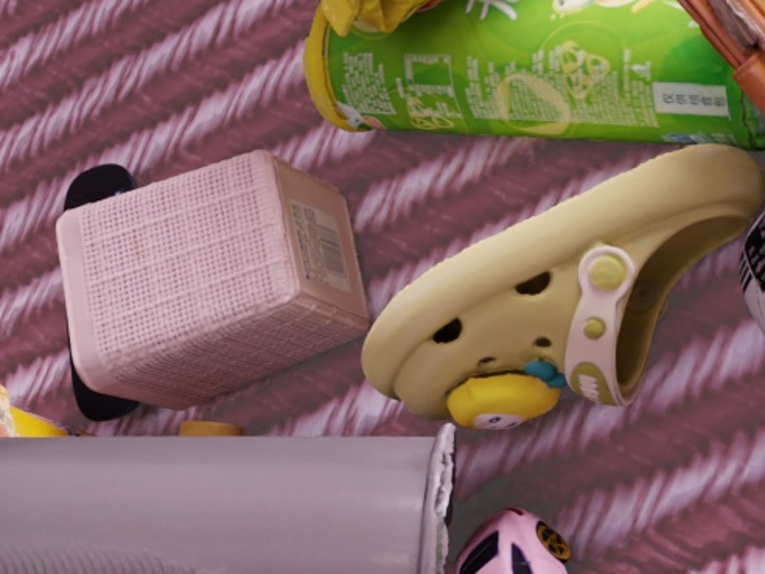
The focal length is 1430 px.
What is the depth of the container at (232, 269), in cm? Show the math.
Opposite edges: (63, 298), (358, 257)
Actual size ≈ 14.0 cm
Apparent size = √((358 - 63)² + (298 - 257)²) = 298 px
Depth = focal length × actual size / apparent size = 1430 × 14.0 / 298 = 67.2 cm
